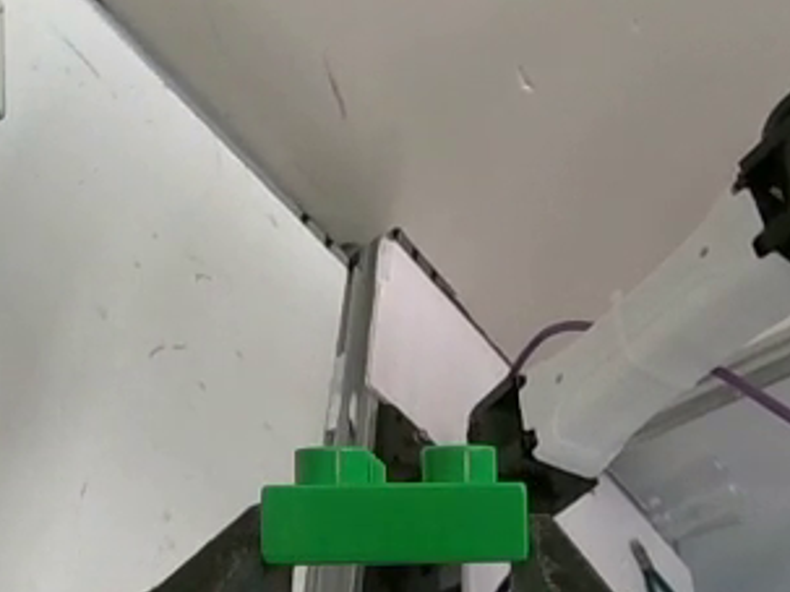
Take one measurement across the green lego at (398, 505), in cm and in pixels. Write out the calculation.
Real size ≈ 3.2 cm
Endpoints: (261, 508), (524, 503)
Apparent size = √((524 − 261)² + (508 − 503)²) = 263 px
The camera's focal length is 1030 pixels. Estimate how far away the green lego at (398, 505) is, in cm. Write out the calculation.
Distance from the camera = focal length × real size / apparent size = 1030 × 3.2 / 263 = 12.5 cm
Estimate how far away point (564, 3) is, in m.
0.770
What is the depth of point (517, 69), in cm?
80.9
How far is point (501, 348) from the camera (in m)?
1.014
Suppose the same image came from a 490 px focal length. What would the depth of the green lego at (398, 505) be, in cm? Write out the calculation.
Distance from the camera = focal length × real size / apparent size = 490 × 3.2 / 263 = 6.0 cm
